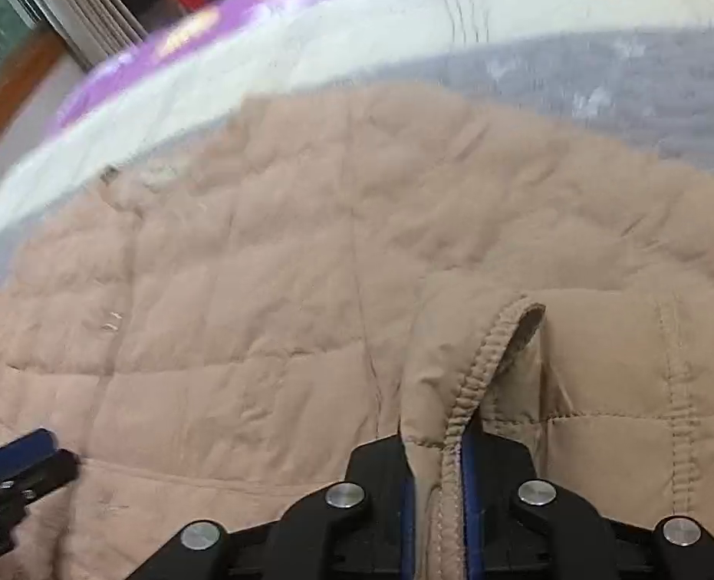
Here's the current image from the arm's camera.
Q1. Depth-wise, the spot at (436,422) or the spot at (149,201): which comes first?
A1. the spot at (436,422)

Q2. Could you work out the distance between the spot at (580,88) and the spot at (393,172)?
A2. 11.9 centimetres

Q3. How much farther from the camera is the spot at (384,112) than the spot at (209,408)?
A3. 4.7 centimetres

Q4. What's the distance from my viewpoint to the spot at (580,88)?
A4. 22.3 centimetres

